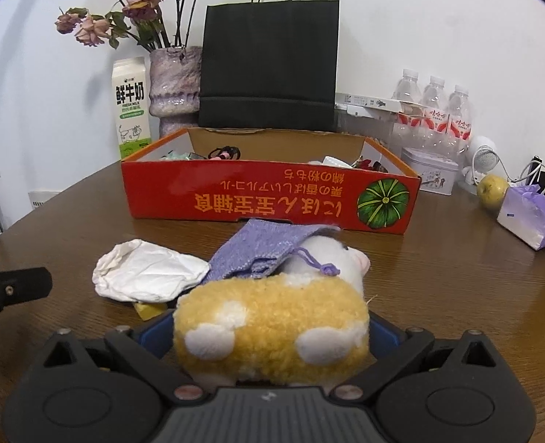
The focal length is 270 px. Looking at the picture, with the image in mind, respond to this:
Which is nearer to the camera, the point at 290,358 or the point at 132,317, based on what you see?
the point at 290,358

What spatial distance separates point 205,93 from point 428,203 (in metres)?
0.444

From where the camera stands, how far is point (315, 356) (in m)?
0.092

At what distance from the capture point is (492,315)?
0.173 m

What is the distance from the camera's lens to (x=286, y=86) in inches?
17.38

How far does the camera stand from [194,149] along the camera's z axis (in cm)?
47.8

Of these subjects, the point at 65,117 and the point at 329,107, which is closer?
the point at 329,107

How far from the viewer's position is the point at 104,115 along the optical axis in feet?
2.127

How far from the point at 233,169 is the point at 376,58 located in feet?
1.467

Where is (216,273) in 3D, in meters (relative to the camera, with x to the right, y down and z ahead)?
(-0.038, 0.036, 0.182)

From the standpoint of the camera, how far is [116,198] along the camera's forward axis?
0.357 m

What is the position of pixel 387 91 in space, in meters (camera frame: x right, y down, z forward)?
(0.244, -0.284, 0.503)

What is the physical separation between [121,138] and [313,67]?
1.299 ft

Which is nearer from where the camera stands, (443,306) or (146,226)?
(443,306)

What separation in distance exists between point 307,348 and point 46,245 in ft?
1.060

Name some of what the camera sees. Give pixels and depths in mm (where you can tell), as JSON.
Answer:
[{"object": "crumpled white wrapper", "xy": [148, 273], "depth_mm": 177}, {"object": "yellow plush toy", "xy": [273, 328], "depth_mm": 98}, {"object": "red box", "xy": [269, 199], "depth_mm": 277}, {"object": "purple cloth", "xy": [266, 250]}, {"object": "tabletop", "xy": [434, 276], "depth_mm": 223}]

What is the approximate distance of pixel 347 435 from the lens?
0.125 feet

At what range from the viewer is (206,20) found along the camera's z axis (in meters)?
0.408
